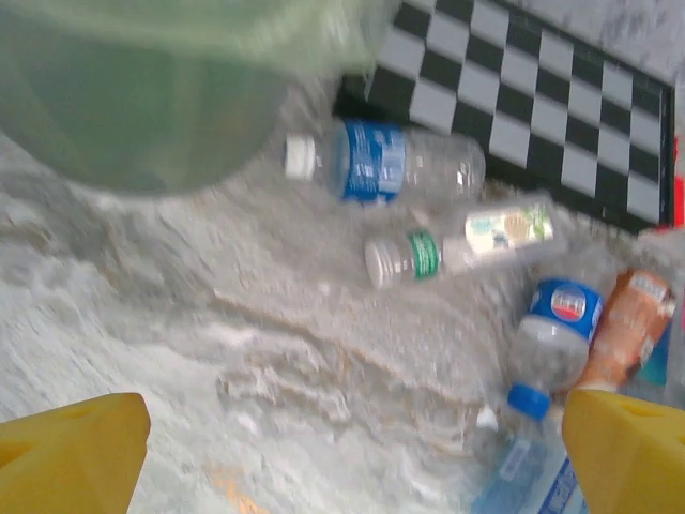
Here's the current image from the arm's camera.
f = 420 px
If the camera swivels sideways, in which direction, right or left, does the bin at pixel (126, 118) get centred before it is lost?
left

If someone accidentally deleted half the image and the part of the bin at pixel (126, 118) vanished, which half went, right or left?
left

